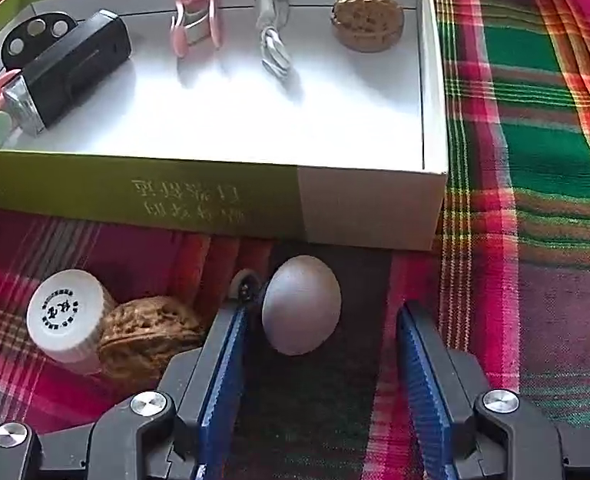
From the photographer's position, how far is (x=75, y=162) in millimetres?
131

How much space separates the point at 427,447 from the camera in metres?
0.083

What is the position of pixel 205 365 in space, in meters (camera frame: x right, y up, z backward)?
(-0.018, -0.026, -0.093)

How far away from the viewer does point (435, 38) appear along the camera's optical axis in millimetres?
142

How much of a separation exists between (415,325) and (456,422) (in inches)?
1.35

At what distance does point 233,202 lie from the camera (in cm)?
13.2

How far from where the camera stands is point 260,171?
119 mm

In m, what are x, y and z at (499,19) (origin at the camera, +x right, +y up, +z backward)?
(0.105, 0.112, -0.208)

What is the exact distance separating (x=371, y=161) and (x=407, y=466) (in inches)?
3.94

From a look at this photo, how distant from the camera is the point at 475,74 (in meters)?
0.185

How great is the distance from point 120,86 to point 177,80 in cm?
2.9

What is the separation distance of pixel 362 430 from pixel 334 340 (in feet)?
0.087

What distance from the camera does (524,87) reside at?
177 millimetres

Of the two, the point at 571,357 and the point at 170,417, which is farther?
the point at 571,357

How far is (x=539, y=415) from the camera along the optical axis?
0.072 m

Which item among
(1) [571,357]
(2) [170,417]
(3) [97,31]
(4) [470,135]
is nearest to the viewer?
(2) [170,417]

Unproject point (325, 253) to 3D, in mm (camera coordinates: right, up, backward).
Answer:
(9, -4, -143)

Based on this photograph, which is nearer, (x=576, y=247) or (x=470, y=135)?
(x=576, y=247)

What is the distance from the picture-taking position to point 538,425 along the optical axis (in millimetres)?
70

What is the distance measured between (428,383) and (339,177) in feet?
0.181

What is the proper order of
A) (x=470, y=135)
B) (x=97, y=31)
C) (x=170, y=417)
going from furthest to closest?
(x=97, y=31) > (x=470, y=135) > (x=170, y=417)

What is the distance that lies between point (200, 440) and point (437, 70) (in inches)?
4.80

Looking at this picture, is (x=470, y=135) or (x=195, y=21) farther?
(x=195, y=21)
